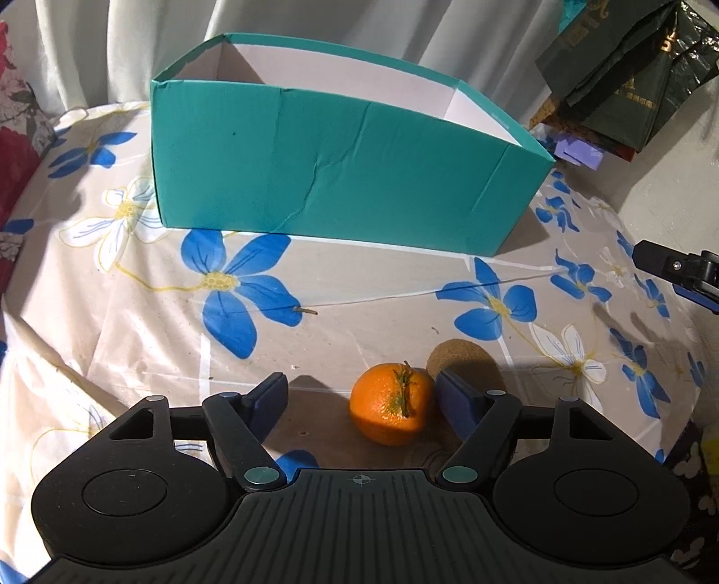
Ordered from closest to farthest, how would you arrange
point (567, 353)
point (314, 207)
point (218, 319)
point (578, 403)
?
1. point (578, 403)
2. point (218, 319)
3. point (314, 207)
4. point (567, 353)

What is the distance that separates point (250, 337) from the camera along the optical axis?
0.181 meters

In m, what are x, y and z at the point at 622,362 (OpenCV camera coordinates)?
(0.269, 0.067, 0.263)

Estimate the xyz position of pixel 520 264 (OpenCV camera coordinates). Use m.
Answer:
(0.158, -0.033, 0.306)

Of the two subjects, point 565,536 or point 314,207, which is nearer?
point 565,536

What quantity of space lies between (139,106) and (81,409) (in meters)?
0.397

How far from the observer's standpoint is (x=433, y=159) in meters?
0.205

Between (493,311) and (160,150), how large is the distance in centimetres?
26.1

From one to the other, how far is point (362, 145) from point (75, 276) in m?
0.206

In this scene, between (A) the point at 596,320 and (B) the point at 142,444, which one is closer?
(B) the point at 142,444

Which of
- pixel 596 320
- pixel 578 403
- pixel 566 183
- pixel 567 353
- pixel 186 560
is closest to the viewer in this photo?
pixel 186 560

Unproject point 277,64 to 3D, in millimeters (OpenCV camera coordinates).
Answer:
(-90, -254, 295)

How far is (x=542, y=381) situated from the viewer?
22.0 cm

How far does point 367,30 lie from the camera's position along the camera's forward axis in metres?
0.389

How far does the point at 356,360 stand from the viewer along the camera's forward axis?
0.191 metres

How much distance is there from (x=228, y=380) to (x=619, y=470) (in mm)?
167

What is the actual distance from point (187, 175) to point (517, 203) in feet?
0.804

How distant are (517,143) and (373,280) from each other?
189mm

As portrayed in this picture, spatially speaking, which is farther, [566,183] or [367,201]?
[566,183]

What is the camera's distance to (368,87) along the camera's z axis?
334mm

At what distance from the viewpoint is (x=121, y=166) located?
9.36 inches

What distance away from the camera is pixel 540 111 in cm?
44.3

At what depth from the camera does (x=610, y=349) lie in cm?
26.8
